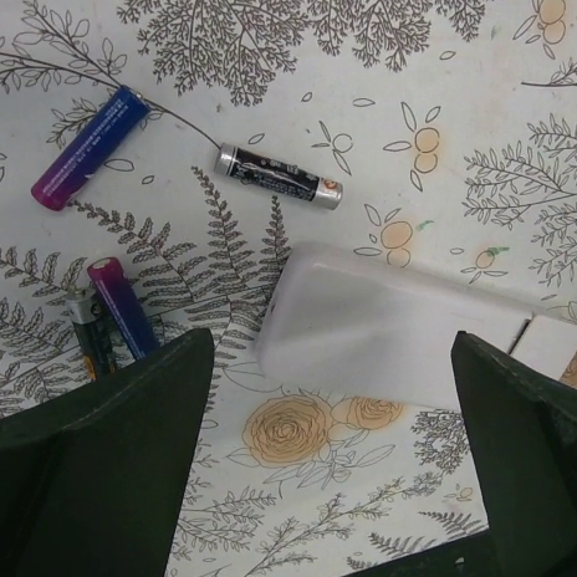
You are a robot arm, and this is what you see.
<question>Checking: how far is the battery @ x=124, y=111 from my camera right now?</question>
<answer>5 inches</answer>
